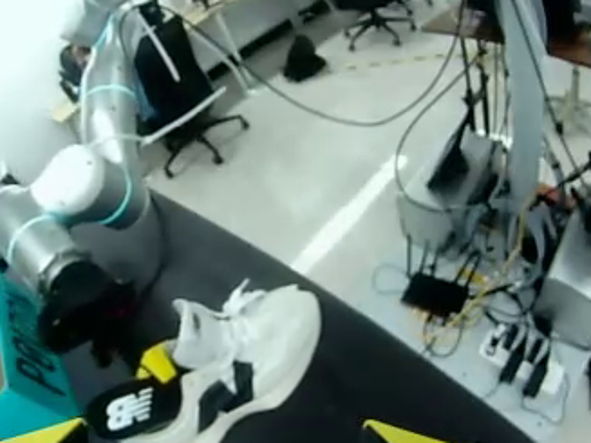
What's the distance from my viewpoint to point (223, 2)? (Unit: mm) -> 2715 mm.
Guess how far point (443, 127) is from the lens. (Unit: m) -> 1.920 m.
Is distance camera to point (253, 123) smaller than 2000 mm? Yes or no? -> No.
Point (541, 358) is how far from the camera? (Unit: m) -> 0.853 m.
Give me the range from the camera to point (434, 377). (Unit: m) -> 0.382 m.
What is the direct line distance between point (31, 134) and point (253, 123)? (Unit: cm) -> 180.0 cm.
